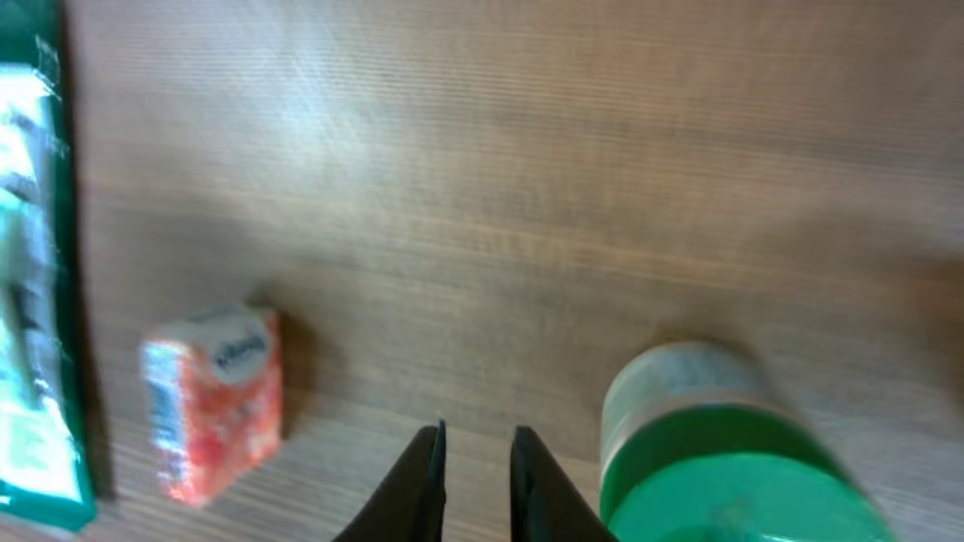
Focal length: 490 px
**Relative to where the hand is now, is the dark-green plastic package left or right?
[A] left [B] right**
A

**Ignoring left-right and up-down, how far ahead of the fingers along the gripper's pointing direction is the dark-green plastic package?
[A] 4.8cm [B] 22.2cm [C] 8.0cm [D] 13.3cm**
D

